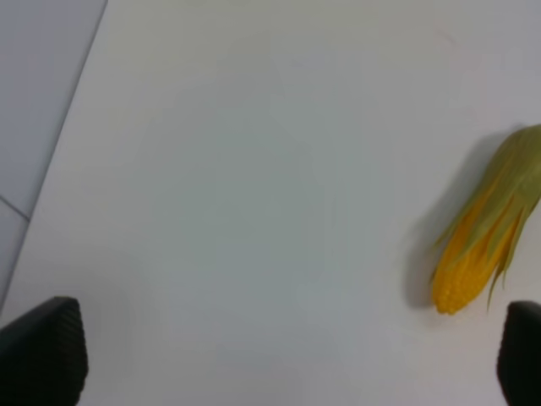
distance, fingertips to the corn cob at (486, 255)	31.2 centimetres
